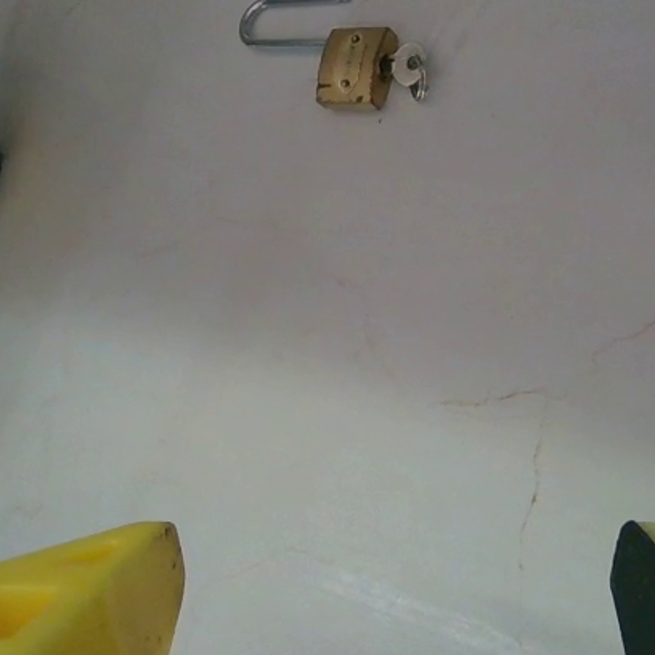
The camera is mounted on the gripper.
Operator: What's the move from fingertips to the key @ [406, 66], per gripper axis? A rough figure will do. Answer in a sentence.
Robot: Move 0 cm right, 5 cm up and 19 cm forward.
